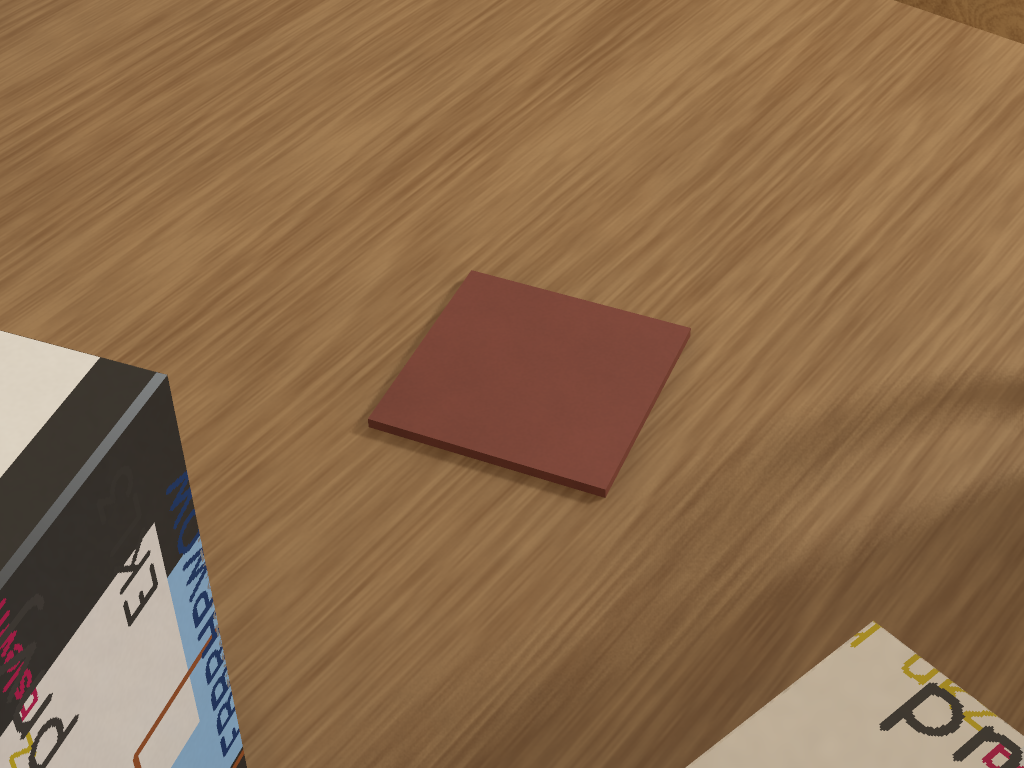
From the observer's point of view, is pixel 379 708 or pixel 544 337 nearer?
pixel 379 708

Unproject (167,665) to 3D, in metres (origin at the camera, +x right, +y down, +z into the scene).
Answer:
(-0.042, 0.035, 0.208)

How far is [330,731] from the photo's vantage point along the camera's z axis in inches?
12.48

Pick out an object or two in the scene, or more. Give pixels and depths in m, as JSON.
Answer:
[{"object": "tile", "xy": [533, 382], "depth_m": 0.383}]

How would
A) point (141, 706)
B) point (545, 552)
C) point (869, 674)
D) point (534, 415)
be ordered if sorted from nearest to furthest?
point (141, 706) → point (869, 674) → point (545, 552) → point (534, 415)

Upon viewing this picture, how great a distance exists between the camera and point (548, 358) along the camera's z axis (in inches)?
15.31

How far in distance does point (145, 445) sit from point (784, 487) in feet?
0.657

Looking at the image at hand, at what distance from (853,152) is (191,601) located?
0.947 feet

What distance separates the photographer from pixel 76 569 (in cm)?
18.1

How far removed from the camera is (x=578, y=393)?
14.97 inches

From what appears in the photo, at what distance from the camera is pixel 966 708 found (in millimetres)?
286

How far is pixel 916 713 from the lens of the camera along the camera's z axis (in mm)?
285

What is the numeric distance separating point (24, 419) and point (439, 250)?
244mm

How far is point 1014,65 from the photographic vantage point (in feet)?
1.581

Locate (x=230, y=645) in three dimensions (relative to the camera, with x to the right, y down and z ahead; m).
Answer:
(-0.055, 0.051, 0.332)

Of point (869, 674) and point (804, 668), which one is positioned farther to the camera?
point (804, 668)

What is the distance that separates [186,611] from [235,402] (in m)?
0.176

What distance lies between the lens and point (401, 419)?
37.5cm
